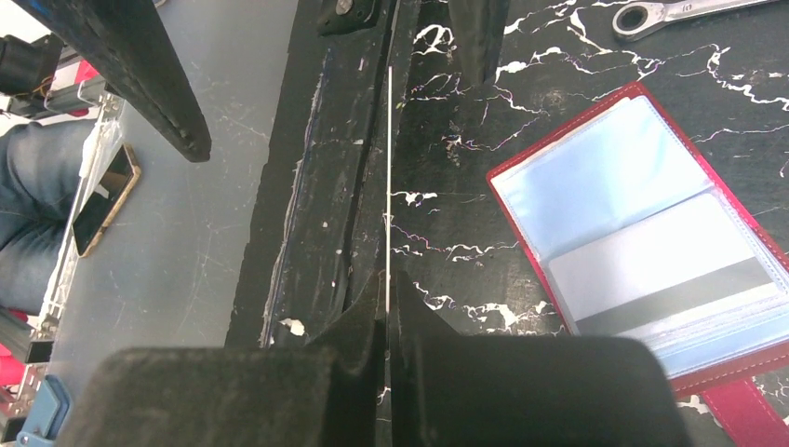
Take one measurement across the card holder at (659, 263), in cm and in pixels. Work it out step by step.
Real size ≈ 15.5 cm
Edges: (568, 123), (731, 379)
Size in pixels = √((731 − 568)² + (379 − 123)²) = 303 px
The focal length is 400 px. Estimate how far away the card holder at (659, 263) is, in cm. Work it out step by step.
Depth = focal length × real size ÷ size in pixels = 400 × 15.5 ÷ 303 = 20.5 cm
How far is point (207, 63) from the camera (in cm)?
51.7
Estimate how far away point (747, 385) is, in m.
0.18
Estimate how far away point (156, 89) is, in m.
0.10
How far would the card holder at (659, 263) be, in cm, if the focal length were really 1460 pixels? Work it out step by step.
Depth = focal length × real size ÷ size in pixels = 1460 × 15.5 ÷ 303 = 74.7 cm
